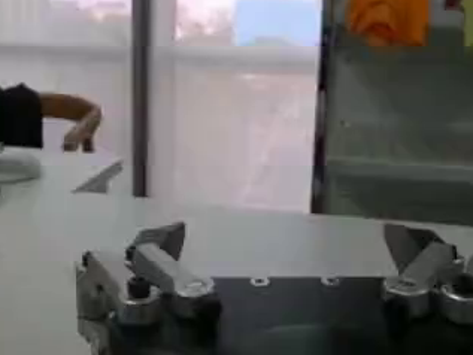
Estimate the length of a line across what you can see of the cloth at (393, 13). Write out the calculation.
True size ~ 17.8 cm
Edge pixels: (349, 13), (428, 13)
Apparent size = 428 - 349 = 79 px
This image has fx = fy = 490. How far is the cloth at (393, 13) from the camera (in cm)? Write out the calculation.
Distance from the camera = focal length * true size / apparent size = 490 * 17.8 / 79 = 110.4 cm
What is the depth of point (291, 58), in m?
1.780
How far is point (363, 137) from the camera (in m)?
1.398
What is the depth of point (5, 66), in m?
2.010
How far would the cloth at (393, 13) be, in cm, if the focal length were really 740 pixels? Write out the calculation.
Distance from the camera = focal length * true size / apparent size = 740 * 17.8 / 79 = 166.7 cm
